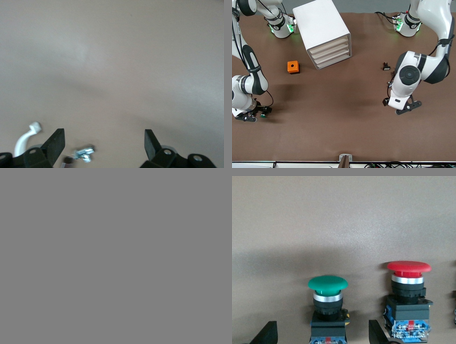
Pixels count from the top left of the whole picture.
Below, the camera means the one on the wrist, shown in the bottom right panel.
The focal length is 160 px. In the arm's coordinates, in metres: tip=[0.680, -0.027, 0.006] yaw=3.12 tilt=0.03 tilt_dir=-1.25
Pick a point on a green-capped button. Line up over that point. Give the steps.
Green-capped button: at (327, 289)
Going straight down, the gripper lands at: (322, 323)
Gap right in the image ~ 0.006 m
Gap up in the image ~ 0.040 m
Image right, in the arm's axes = (cos(yaw), sin(yaw)) = (cos(3.12), sin(3.12)) = (-1.000, 0.022)
Image up, in the arm's axes = (-sin(yaw), cos(yaw)) = (-0.022, -1.000)
Move = gap right * image right + gap up * image up = 0.006 * (-1.000, 0.022) + 0.040 * (-0.022, -1.000) = (-0.007, -0.040) m
Target = tip + move = (0.680, -0.027) + (-0.007, -0.040) = (0.673, -0.067) m
Length of the move = sqrt((-0.007)**2 + (-0.040)**2) = 0.041 m
Already lined up (within 0.02 m)? 0.041 >= 0.02, so no
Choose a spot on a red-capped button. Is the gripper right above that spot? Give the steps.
Red-capped button: at (407, 289)
Going straight down, the gripper lands at: (322, 323)
Gap right in the image ~ 0.080 m
Gap up in the image ~ 0.039 m
Image right, in the arm's axes = (cos(yaw), sin(yaw)) = (cos(3.12), sin(3.12)) = (-1.000, 0.022)
Image up, in the arm's axes = (-sin(yaw), cos(yaw)) = (-0.022, -1.000)
Move = gap right * image right + gap up * image up = 0.080 * (-1.000, 0.022) + 0.039 * (-0.022, -1.000) = (-0.081, -0.037) m
Target = tip + move = (0.680, -0.027) + (-0.081, -0.037) = (0.599, -0.064) m
Length of the move = sqrt((-0.081)**2 + (-0.037)**2) = 0.089 m
Lined up (within 0.02 m)? 0.089 >= 0.02, so no
